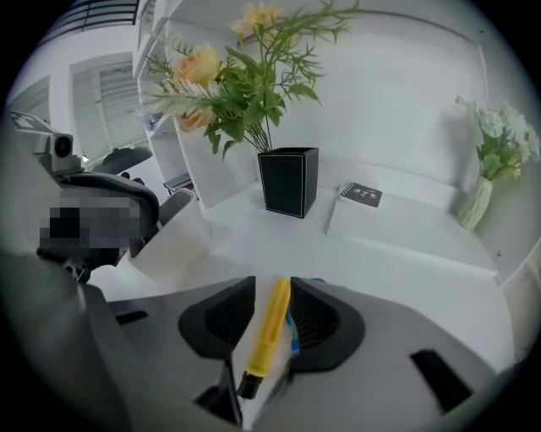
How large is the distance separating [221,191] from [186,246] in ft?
0.70

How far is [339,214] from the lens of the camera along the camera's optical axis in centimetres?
21.2

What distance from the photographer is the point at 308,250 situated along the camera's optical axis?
0.582ft

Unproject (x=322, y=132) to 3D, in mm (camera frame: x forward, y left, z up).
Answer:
(289, -131, 220)

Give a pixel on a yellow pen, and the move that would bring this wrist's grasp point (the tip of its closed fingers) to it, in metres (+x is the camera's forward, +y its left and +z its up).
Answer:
(269, 333), offset (-0.016, -0.004, -0.054)

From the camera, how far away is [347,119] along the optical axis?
0.24 m

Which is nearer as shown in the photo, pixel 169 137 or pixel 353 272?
pixel 353 272

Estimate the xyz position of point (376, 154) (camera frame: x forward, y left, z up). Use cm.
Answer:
(24.8, -25.8, 15.1)

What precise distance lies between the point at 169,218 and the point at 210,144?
0.659 feet

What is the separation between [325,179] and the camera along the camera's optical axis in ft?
1.12

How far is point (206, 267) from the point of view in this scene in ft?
0.55

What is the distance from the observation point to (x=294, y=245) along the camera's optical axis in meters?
0.19

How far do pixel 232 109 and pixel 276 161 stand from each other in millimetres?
103

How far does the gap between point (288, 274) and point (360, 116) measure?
1.212 feet

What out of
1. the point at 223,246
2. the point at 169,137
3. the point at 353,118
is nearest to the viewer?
the point at 223,246

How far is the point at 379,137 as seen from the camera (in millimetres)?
224

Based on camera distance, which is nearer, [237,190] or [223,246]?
[223,246]

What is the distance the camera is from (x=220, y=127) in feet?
0.40
